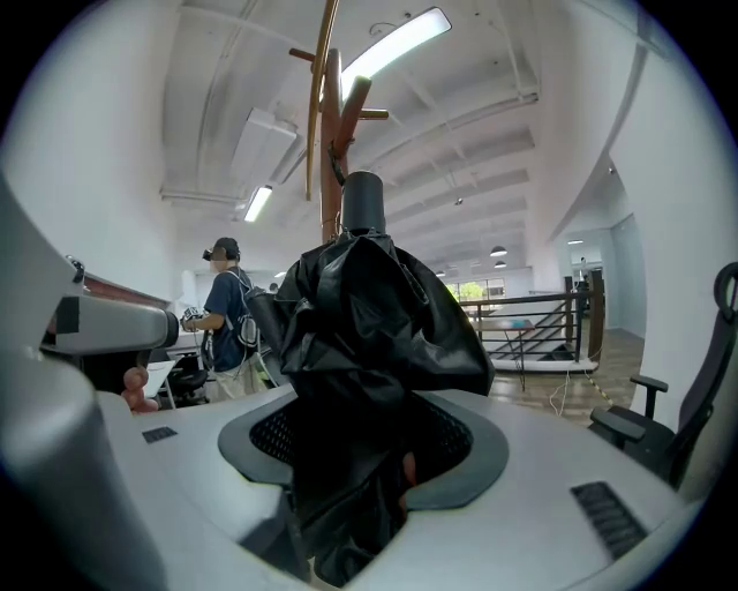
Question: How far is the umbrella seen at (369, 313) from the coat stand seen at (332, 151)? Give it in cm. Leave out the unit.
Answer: 17.4

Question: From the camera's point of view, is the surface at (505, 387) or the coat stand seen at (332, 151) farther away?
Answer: surface at (505, 387)

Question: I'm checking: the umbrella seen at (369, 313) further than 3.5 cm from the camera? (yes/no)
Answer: yes

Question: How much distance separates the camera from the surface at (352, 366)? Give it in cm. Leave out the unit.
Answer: 7.6

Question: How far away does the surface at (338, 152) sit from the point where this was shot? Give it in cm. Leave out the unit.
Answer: 15.0

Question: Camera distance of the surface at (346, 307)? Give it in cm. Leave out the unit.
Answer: 8.4

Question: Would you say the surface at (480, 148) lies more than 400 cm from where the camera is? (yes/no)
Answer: no

